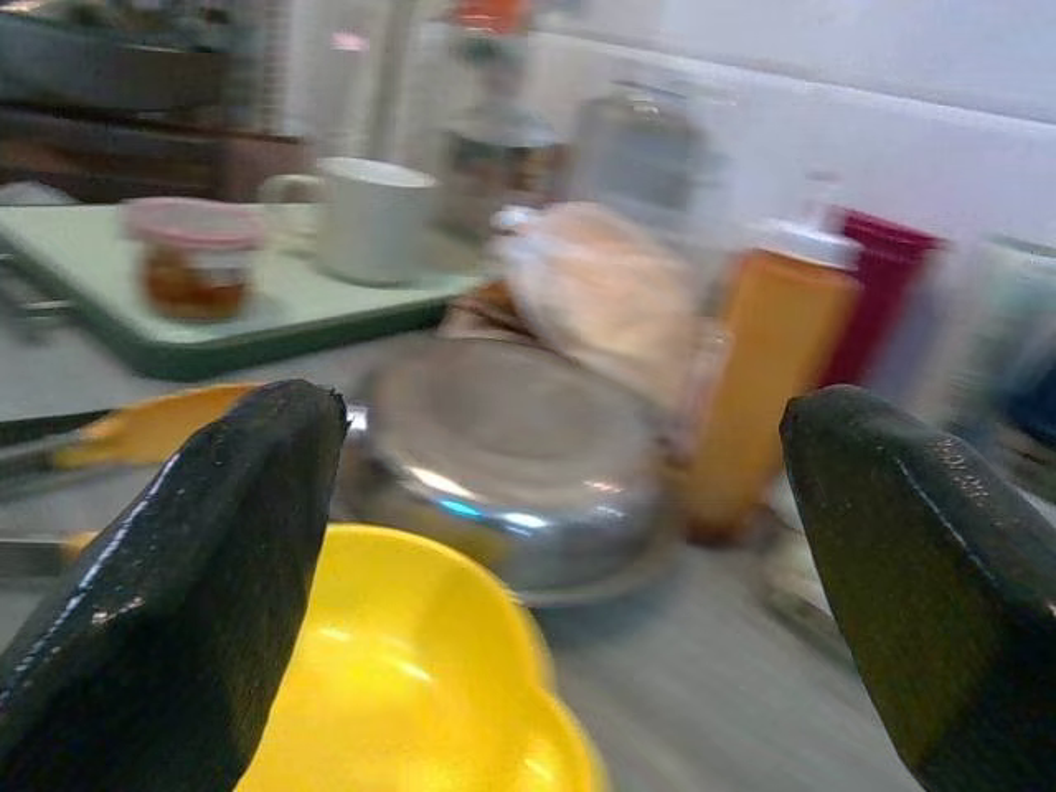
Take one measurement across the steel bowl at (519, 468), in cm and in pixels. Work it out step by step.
Physical size ≈ 16.0 cm
Edge pixels: (355, 389), (676, 544)
Size in the image = √((676 − 355)² + (544 − 389)²) = 356 px
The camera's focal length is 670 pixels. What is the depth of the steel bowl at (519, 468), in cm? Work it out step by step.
Depth = focal length × physical size ÷ size in the image = 670 × 16.0 ÷ 356 = 30.1 cm
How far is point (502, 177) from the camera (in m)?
0.614
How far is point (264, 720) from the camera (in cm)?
7.7
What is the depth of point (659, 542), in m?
0.277
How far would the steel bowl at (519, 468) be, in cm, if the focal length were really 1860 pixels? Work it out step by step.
Depth = focal length × physical size ÷ size in the image = 1860 × 16.0 ÷ 356 = 83.6 cm
